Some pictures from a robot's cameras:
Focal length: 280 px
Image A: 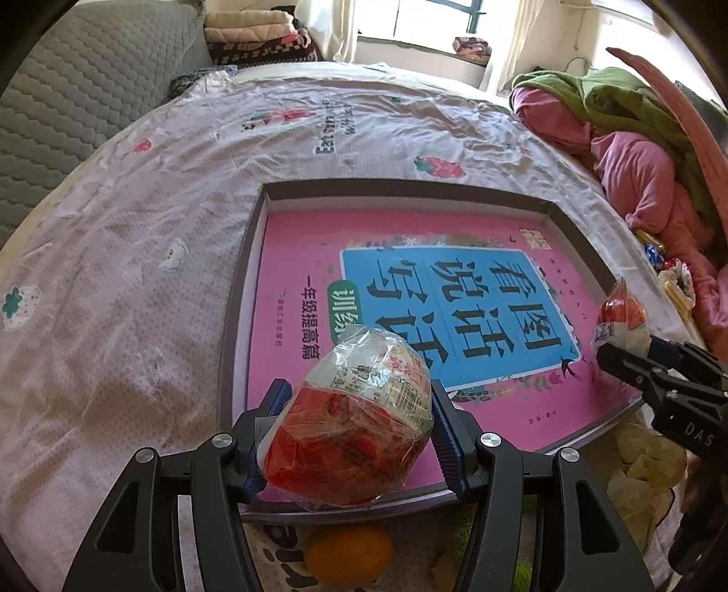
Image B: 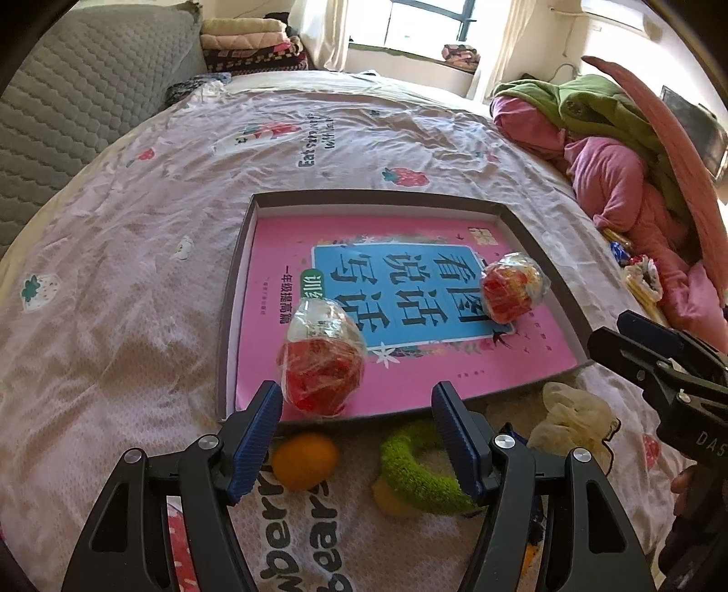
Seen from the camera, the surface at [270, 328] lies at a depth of eight inches.
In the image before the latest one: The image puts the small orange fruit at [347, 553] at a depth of three inches.
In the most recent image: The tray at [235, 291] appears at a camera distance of eight inches.
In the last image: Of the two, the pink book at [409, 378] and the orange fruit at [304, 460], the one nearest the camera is the orange fruit.
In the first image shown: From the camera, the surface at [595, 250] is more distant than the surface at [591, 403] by two inches.
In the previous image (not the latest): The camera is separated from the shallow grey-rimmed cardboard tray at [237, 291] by six inches.
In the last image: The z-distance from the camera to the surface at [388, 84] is thirty-eight inches.
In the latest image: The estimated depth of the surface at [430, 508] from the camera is four inches.
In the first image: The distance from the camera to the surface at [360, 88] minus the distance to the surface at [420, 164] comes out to eight inches.
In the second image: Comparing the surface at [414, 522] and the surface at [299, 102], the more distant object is the surface at [299, 102].
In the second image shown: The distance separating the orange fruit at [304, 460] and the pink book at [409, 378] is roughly four inches.
